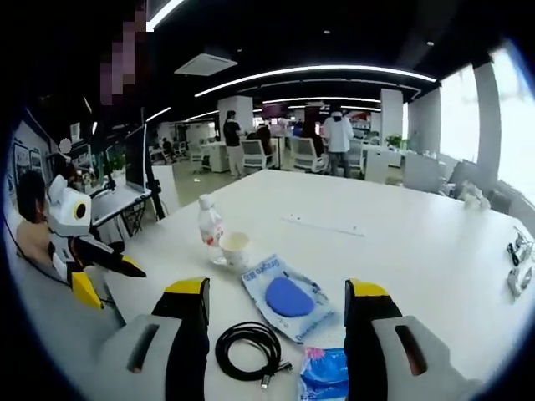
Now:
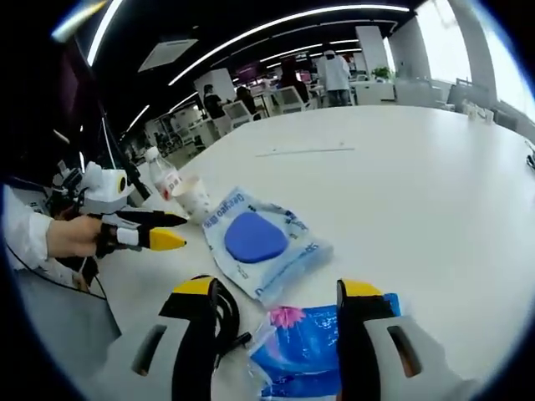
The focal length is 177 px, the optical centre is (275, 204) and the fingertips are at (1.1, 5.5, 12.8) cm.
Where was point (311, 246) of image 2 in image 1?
[331, 311]
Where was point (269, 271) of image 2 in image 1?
[303, 325]
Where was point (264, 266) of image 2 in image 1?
[299, 321]
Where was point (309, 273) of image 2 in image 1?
[331, 330]
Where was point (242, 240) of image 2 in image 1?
[280, 298]
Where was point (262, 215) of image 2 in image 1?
[295, 282]
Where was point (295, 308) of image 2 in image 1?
[320, 349]
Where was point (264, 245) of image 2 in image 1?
[298, 305]
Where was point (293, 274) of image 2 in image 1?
[320, 330]
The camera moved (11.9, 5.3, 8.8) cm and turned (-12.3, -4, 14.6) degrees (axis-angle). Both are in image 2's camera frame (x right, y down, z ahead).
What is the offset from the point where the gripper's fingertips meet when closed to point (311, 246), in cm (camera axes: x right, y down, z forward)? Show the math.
Match in image 1: (331, 311)
Lens distortion: too large to triangulate
Estimated depth: about 19.9 cm
Right of the camera: about 4.2 cm
Down from the camera: about 4.9 cm
From the fingertips = (right, down, depth) - fingertips = (4.2, 4.9, 19.9) - (1.1, 5.5, 12.8) = (3.1, -0.6, 7.1) cm
Between the fingers? no
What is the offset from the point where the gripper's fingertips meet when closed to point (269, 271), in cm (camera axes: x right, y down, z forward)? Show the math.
Match in image 1: (303, 325)
Lens distortion: too large to triangulate
Estimated depth: about 19.6 cm
Right of the camera: about -0.7 cm
Down from the camera: about 7.9 cm
From the fingertips = (right, down, depth) - fingertips = (-0.7, 7.9, 19.6) - (1.1, 5.5, 12.8) = (-1.8, 2.4, 6.8) cm
Between the fingers? no
